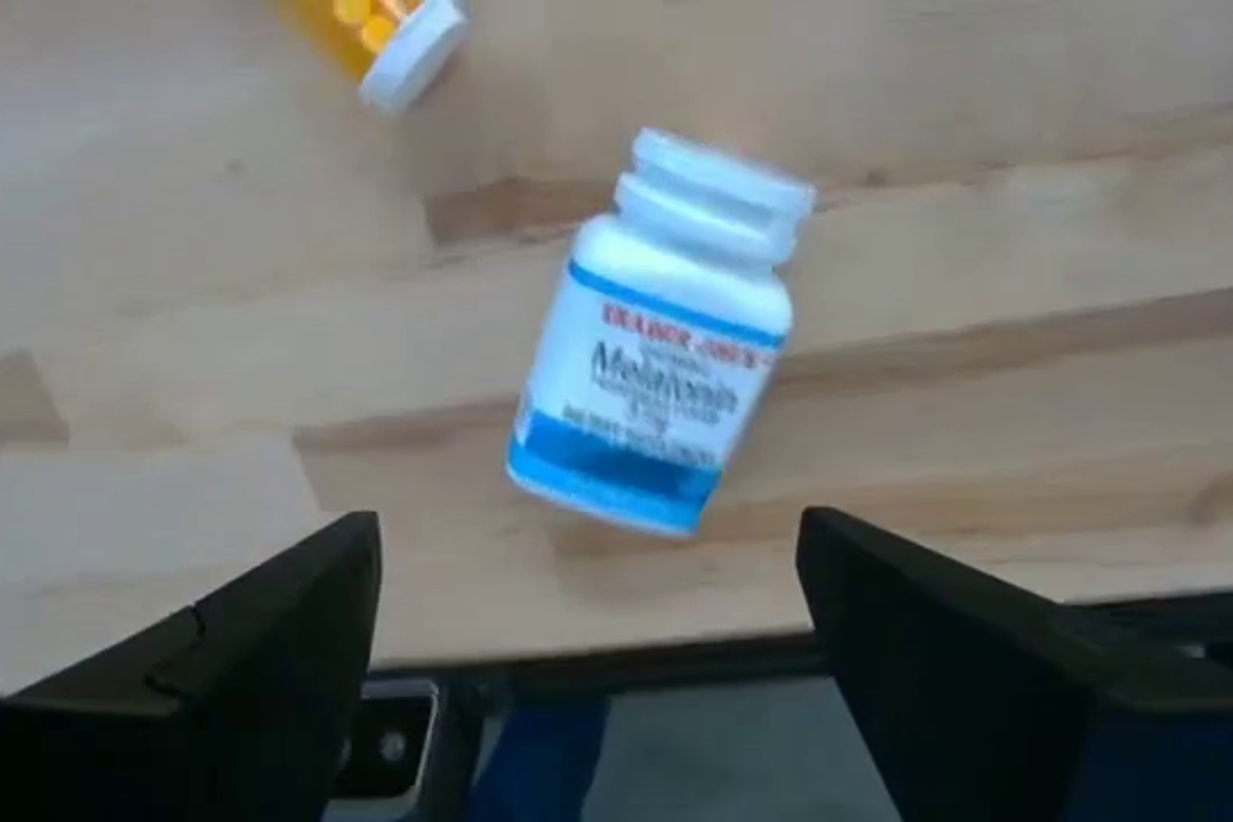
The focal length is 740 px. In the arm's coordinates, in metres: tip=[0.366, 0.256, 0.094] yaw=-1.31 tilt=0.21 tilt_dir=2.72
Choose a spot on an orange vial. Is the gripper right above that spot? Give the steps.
Orange vial: at (391, 37)
Where the gripper would land: (615, 374)
Offset right in the image: about -0.048 m
Offset up in the image: about 0.063 m
Image right, in the arm's axes = (cos(yaw), sin(yaw)) = (cos(-1.31), sin(-1.31)) = (0.258, -0.966)
Image up, in the arm's axes = (-sin(yaw), cos(yaw)) = (0.966, 0.258)
Move = offset right * image right + offset up * image up = -0.048 * (0.258, -0.966) + 0.063 * (0.966, 0.258) = (0.048, 0.063) m
New position = tip + move = (0.366, 0.256) + (0.048, 0.063) = (0.414, 0.319) m
Distance to move = sqrt(0.048^2 + 0.063^2) = 0.079 m
Lined up (within 0.02 m)? 0.079 >= 0.02, so no
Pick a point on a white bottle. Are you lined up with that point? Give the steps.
White bottle: at (665, 332)
Where the gripper would land: (615, 374)
Offset right in the image: about 0.010 m
Offset up in the image: about 0.010 m
Image right, in the arm's axes = (cos(yaw), sin(yaw)) = (cos(-1.31), sin(-1.31)) = (0.258, -0.966)
Image up, in the arm's axes = (-sin(yaw), cos(yaw)) = (0.966, 0.258)
Move = offset right * image right + offset up * image up = 0.010 * (0.258, -0.966) + 0.010 * (0.966, 0.258) = (0.012, -0.007) m
New position = tip + move = (0.366, 0.256) + (0.012, -0.007) = (0.378, 0.249) m
Distance to move = sqrt(0.012^2 + (-0.007)^2) = 0.014 m
Lined up (within 0.02 m)? 0.014 < 0.02, so yes
